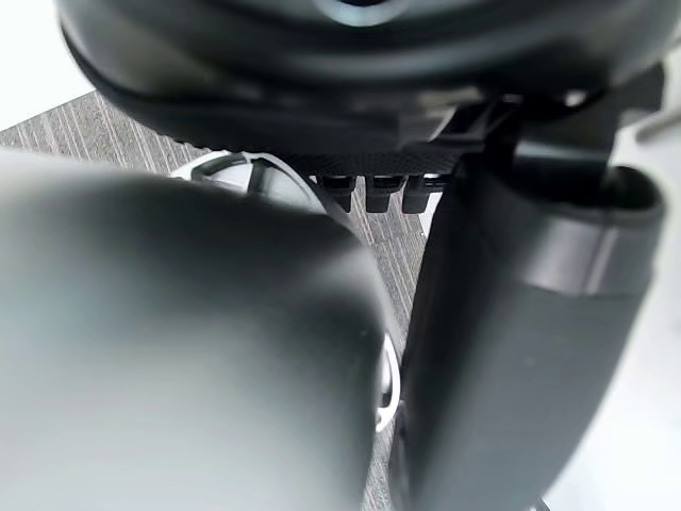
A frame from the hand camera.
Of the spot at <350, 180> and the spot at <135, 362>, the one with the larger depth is the spot at <350, 180>.
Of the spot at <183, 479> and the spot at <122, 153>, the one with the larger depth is the spot at <122, 153>.
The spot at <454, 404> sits 6.0cm from the camera.
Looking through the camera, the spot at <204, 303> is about 6.4cm away.
